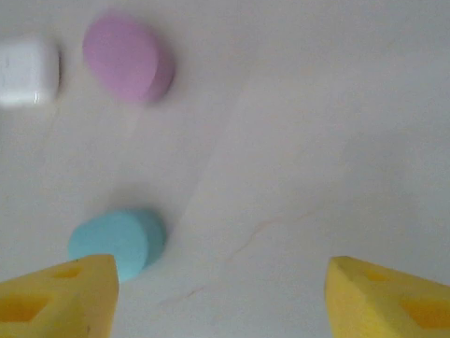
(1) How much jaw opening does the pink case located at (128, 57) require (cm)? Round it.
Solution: The pink case located at (128, 57) is approximately 6 centimetres in width.
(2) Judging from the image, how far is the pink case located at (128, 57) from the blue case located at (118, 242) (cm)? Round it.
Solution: The distance of the pink case located at (128, 57) from the blue case located at (118, 242) is about 11 centimetres.
